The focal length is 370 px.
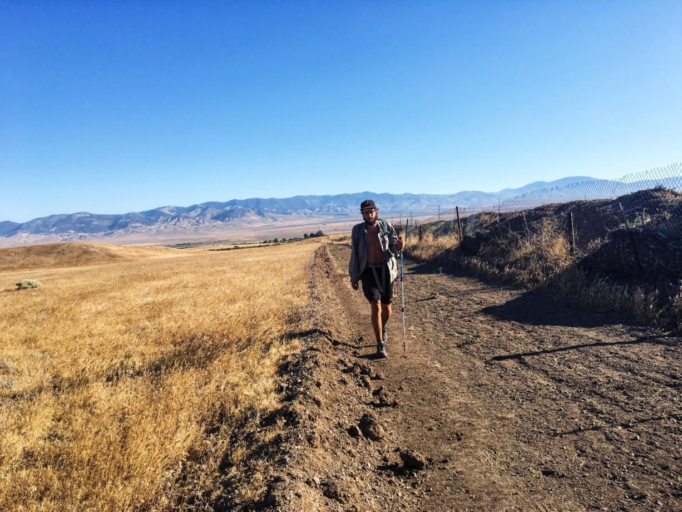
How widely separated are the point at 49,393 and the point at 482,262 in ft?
42.2

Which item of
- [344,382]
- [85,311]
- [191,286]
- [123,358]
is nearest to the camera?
[344,382]

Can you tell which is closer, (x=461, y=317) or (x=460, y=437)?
(x=460, y=437)

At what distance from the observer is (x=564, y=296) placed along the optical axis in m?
8.48

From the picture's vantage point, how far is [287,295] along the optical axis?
10898 mm

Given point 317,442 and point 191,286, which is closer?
point 317,442

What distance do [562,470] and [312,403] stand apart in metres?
2.34

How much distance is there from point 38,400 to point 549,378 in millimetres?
5960

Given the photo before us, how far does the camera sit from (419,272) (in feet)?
49.8

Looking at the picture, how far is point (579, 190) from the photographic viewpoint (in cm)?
1461

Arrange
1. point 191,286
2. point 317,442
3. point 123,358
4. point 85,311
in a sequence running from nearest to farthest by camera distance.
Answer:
point 317,442 < point 123,358 < point 85,311 < point 191,286

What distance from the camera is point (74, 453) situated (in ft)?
9.70

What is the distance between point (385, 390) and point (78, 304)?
10739 mm

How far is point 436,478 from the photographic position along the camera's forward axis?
3072 mm

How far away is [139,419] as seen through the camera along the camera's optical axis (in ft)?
11.6

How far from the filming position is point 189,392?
416 centimetres

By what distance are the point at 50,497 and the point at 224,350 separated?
3271 mm

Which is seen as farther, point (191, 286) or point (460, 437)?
point (191, 286)

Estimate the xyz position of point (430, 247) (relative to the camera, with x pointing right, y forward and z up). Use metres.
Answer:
(4.69, 19.56, 0.42)

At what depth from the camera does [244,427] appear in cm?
358

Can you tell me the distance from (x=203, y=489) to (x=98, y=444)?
1112mm

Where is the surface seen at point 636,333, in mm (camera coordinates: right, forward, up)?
(4721, 5961, -1233)

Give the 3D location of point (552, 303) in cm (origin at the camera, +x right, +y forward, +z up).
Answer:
(467, 823, -105)
